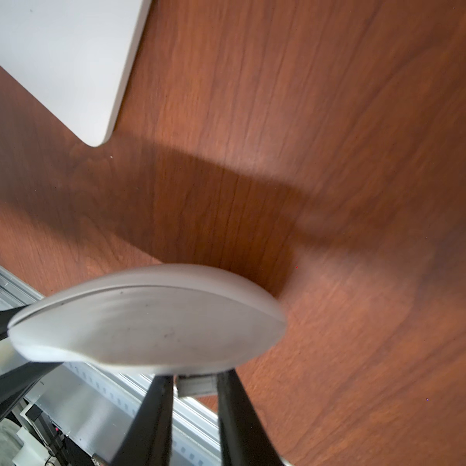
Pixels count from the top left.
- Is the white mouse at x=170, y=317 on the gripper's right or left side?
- left
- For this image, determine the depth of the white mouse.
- roughly 0.087 metres
